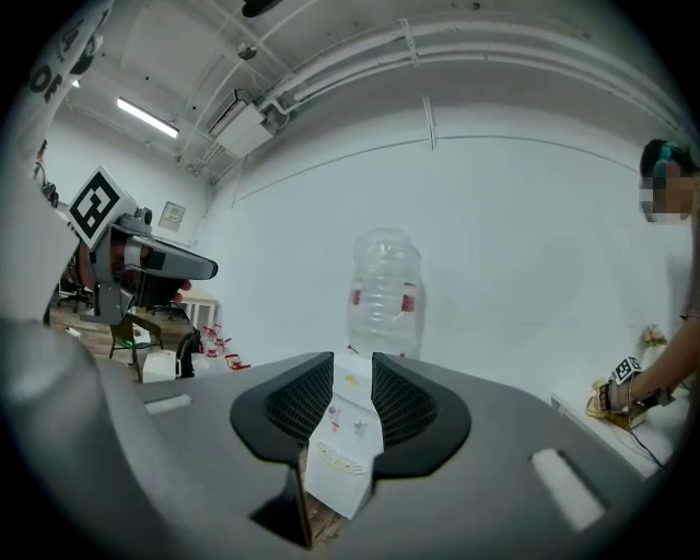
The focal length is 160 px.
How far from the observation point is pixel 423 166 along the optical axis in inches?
31.95

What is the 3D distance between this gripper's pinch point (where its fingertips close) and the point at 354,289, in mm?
509

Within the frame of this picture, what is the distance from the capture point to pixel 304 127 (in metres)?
1.634

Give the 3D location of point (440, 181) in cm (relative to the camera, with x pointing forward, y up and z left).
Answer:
(75.2, 50.2, -48.7)

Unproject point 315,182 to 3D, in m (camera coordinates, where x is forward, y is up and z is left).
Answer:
(1.213, 0.743, 0.273)

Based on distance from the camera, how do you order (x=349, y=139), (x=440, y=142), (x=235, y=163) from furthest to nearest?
(x=235, y=163)
(x=349, y=139)
(x=440, y=142)

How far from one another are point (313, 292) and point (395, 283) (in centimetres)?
59.7

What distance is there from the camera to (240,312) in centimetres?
136.9

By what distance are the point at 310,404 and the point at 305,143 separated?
2.096 metres

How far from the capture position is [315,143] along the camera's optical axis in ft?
4.537

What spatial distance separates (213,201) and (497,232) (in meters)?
4.486

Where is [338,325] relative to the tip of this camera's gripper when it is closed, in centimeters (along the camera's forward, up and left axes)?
(76.3, -22.3, 5.3)

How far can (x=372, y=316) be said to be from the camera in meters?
0.536

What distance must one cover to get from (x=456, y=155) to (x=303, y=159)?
4.399 ft

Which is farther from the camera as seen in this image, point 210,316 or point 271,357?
point 210,316

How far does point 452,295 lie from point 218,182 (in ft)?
15.436

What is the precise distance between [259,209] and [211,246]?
144.2 cm

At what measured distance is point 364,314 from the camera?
55.0 centimetres

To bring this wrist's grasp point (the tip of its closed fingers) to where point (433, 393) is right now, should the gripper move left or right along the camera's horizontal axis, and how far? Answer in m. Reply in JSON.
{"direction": "right", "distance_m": 0.044}

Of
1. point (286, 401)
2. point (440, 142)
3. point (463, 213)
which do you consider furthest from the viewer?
point (440, 142)

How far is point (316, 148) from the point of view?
135.1 centimetres

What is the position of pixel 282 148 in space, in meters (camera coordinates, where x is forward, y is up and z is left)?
(1.737, 1.630, 0.861)

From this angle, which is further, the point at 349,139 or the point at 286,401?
the point at 349,139

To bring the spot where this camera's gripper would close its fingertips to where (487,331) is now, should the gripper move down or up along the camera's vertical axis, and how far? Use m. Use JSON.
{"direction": "down", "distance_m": 0.184}

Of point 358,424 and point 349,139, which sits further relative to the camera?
point 349,139

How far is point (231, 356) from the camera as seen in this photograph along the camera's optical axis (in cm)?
93.9

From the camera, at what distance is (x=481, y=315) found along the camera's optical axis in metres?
0.568
